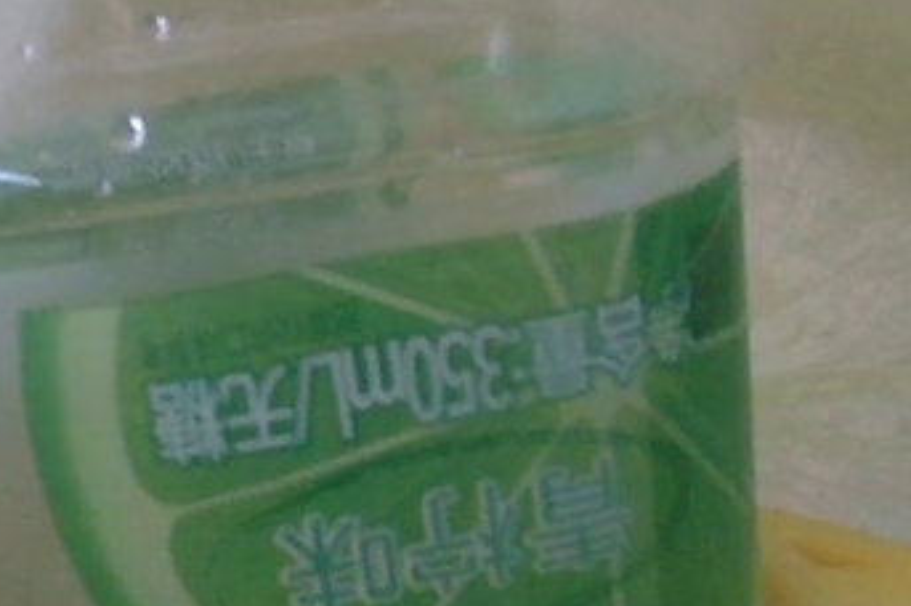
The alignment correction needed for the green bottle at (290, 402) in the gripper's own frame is 4 mm to the left and 38 mm up.
